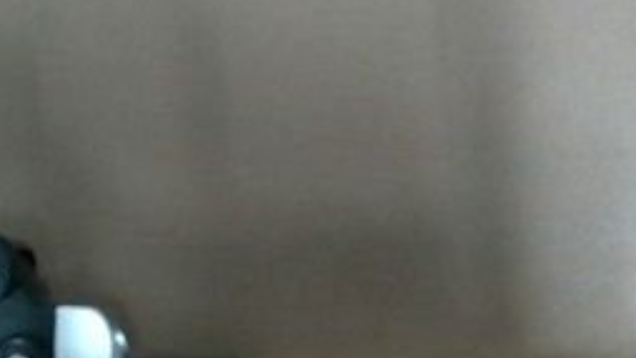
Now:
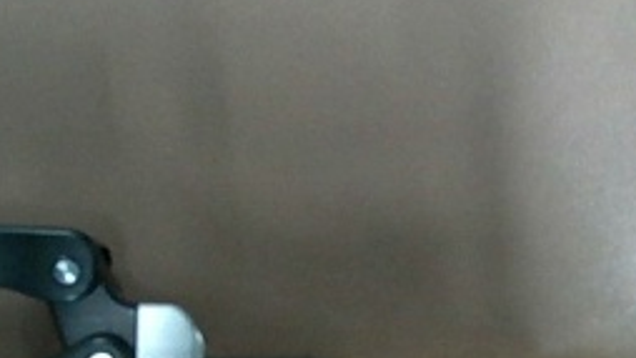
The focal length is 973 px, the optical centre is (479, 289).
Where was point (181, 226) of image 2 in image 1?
[107, 229]
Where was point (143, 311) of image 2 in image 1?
[61, 313]
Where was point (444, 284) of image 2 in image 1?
[366, 287]
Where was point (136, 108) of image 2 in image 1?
[63, 113]
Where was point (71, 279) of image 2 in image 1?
out of view
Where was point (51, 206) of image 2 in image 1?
out of view
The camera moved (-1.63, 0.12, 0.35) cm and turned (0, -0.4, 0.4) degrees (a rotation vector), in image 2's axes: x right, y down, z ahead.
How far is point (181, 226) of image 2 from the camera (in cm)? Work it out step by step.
In image 1: (107, 229)
Lens distortion: small
Corrected for the turn = (107, 229) rotated by (0, 0.4, -0.4) degrees = (114, 232)
Parallax in x = 114 - 181 = -67 px
Pixels from centre = 114 - 479 = -365 px
Depth = (focal length * move right - pixels from centre * move ahead) / parallax = (973 * (-1.63) - (-365) * 0.35) / (-67) = (-1585.99 - (-127.75)) / (-67) = -1458.24 / (-67) = 21.8 cm
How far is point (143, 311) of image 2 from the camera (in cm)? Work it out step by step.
In image 1: (61, 313)
Lens distortion: small
Corrected for the turn = (61, 313) rotated by (0, 0.4, -0.4) degrees = (69, 316)
Parallax in x = 69 - 143 = -74 px
Pixels from centre = 69 - 479 = -410 px
Depth = (focal length * move right - pixels from centre * move ahead) / parallax = (973 * (-1.63) - (-410) * 0.35) / (-74) = (-1585.99 - (-143.5)) / (-74) = -1442.49 / (-74) = 19.5 cm
